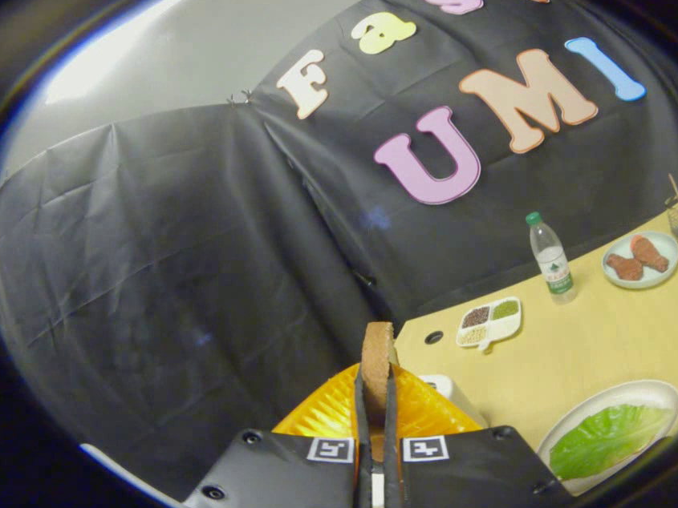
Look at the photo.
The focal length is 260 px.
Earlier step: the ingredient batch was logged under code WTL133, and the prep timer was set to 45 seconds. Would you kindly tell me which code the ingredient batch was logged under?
The ingredient batch was logged under code WTL133.
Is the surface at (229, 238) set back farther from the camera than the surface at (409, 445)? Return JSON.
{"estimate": true}
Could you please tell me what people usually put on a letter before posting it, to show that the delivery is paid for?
A postage stamp
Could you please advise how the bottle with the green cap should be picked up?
Gently around its body, keeping it upright
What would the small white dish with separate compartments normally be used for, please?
It is normally used to hold small portions of different foods or seasonings apart from each other.
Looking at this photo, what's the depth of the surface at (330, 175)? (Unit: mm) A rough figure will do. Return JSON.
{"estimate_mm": 1050}
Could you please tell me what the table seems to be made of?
Wood or wood-effect board
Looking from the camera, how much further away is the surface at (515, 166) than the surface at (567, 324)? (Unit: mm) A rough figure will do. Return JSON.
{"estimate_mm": 286}
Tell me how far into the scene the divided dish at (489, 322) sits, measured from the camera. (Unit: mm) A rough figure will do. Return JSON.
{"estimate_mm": 539}
